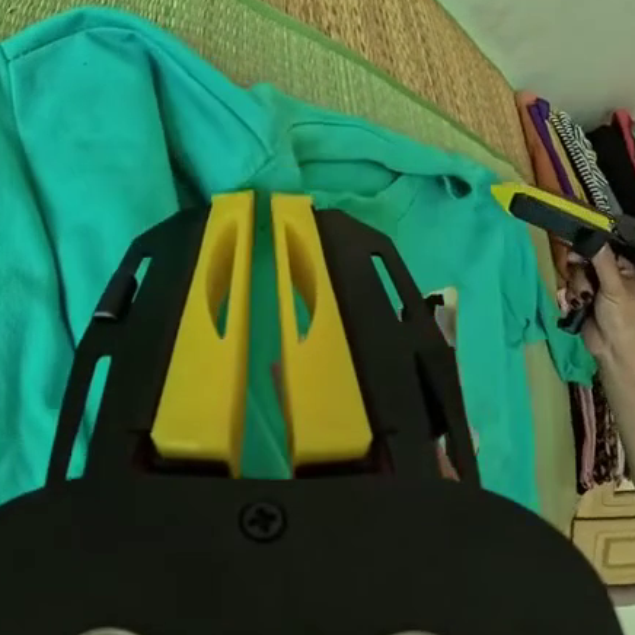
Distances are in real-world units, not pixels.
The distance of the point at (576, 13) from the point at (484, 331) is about 772mm.
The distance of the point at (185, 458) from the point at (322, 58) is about 340mm.
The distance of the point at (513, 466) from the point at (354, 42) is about 545mm.
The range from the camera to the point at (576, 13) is 639mm.
